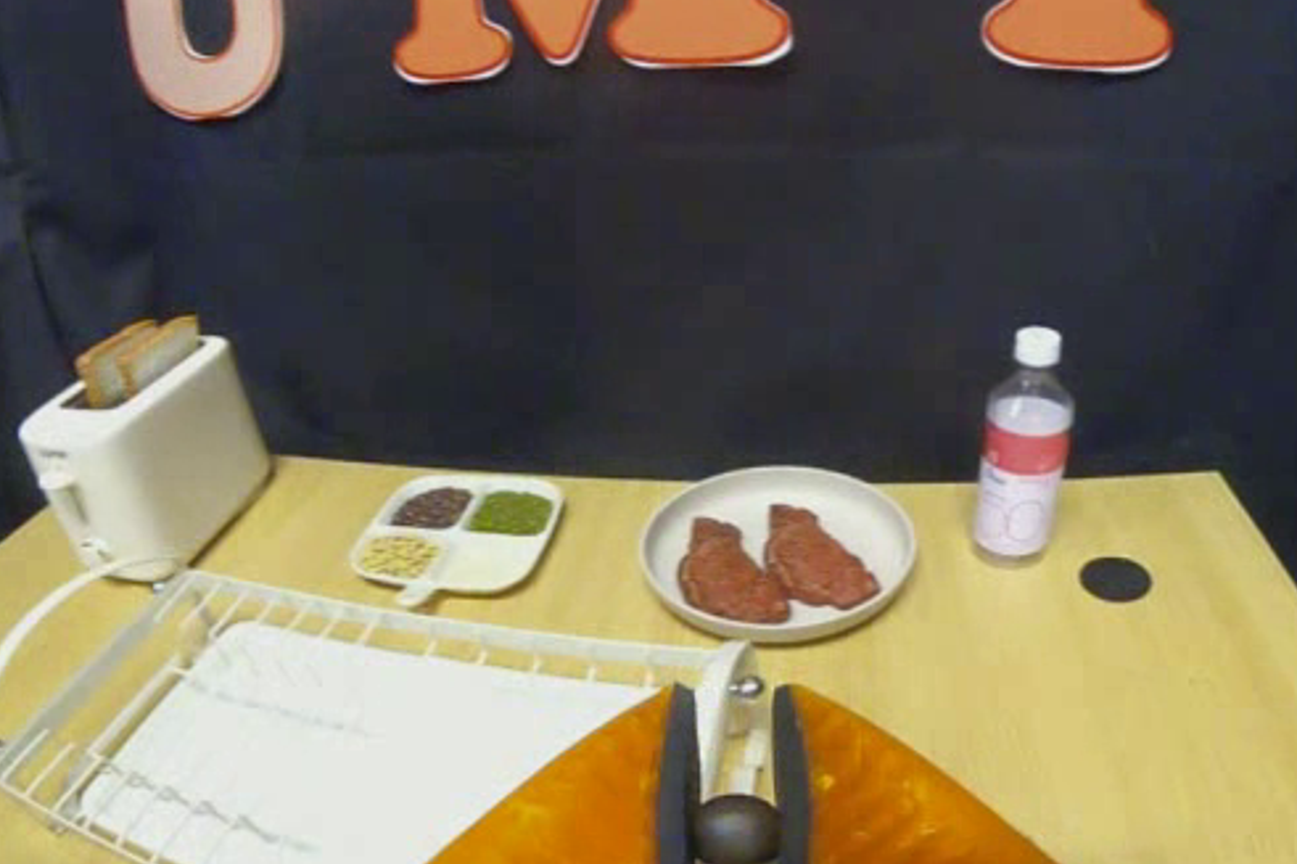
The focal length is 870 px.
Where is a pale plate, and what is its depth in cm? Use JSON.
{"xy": [672, 524], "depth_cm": 61.9}
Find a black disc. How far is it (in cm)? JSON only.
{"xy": [1116, 582], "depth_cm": 52.3}
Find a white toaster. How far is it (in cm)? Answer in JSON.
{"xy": [151, 453], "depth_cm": 54.0}
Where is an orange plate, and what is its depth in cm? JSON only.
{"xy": [558, 841], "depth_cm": 8.8}
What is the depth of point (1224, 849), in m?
0.306
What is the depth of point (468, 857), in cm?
8.3
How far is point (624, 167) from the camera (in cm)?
68.3
